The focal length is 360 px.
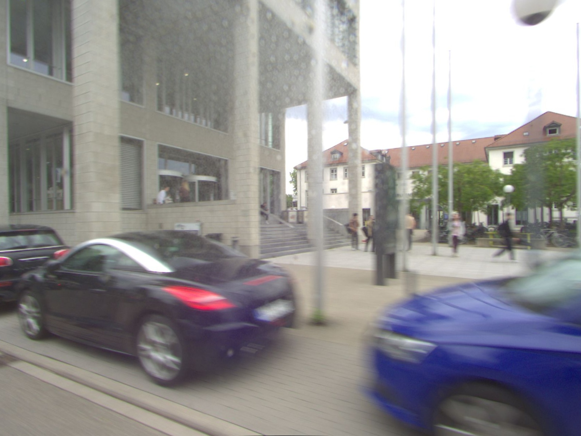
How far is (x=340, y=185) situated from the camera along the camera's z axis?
205ft

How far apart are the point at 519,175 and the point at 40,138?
24.8m

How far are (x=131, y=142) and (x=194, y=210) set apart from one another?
4.14 m

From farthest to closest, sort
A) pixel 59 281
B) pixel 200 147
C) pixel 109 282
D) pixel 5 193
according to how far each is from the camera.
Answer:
1. pixel 200 147
2. pixel 5 193
3. pixel 59 281
4. pixel 109 282

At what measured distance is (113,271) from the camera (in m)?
3.86

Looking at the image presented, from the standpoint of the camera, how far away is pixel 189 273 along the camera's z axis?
139 inches

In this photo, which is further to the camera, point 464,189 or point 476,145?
point 476,145

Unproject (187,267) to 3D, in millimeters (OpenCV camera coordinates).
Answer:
(-1068, 493, 3679)

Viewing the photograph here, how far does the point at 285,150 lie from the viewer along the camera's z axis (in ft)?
81.3

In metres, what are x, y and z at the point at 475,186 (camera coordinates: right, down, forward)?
(12.25, -2.01, 23.96)

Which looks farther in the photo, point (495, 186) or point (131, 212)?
point (495, 186)

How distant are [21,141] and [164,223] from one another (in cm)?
661

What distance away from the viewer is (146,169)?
14867 millimetres

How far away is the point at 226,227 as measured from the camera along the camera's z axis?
1268cm

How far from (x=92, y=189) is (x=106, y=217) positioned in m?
0.62

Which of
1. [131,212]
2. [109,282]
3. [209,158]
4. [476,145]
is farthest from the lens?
[476,145]

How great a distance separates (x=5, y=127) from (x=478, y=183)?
946 inches

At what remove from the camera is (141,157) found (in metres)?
15.0

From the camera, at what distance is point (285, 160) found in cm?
2479

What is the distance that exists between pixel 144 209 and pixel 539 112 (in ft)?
46.1

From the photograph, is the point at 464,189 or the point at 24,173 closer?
the point at 24,173

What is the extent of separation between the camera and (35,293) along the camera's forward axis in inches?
176

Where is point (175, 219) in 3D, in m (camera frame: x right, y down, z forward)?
(-4.52, 0.06, 13.96)
